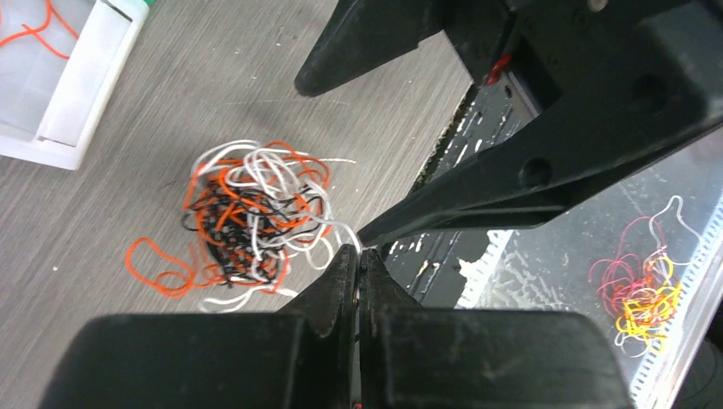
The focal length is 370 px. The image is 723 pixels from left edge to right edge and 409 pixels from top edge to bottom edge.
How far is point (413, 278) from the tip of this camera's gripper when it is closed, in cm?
24.2

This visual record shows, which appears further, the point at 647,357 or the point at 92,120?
the point at 647,357

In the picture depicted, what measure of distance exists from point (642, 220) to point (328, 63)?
20.74 inches

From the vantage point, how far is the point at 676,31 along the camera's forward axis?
68 mm

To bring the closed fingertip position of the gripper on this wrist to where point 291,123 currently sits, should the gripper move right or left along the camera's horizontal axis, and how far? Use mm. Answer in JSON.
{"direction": "left", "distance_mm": 57}

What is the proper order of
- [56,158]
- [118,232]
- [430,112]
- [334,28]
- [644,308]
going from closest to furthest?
[334,28] → [56,158] → [118,232] → [430,112] → [644,308]

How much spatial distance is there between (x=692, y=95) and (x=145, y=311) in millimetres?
339

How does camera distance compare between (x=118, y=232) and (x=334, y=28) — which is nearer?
(x=334, y=28)

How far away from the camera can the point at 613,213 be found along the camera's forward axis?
0.476 m

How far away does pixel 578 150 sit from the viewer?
0.295ft

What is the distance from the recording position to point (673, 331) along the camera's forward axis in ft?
1.829

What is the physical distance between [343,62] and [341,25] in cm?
1.9

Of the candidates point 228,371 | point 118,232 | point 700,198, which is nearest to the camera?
point 228,371

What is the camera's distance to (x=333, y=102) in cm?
32.6

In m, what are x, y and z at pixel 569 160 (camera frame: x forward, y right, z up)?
(0.093, 0.053, 0.012)

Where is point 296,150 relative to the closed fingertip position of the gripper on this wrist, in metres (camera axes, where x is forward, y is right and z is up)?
(0.169, -0.054, 0.067)

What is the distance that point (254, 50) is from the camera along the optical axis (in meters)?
0.296

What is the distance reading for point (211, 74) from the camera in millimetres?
287

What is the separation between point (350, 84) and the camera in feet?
1.081

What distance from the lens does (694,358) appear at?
0.625 meters

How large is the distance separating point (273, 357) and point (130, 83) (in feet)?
0.995

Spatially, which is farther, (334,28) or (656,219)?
(656,219)

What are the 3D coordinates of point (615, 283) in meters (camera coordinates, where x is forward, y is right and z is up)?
(0.490, 0.341, -0.103)

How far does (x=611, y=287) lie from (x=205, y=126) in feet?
1.730

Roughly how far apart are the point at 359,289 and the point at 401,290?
11mm

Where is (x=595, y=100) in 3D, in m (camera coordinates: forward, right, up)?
(0.083, 0.053, 0.024)

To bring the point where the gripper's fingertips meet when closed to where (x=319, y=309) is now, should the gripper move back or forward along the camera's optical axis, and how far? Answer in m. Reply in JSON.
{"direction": "back", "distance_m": 0.067}
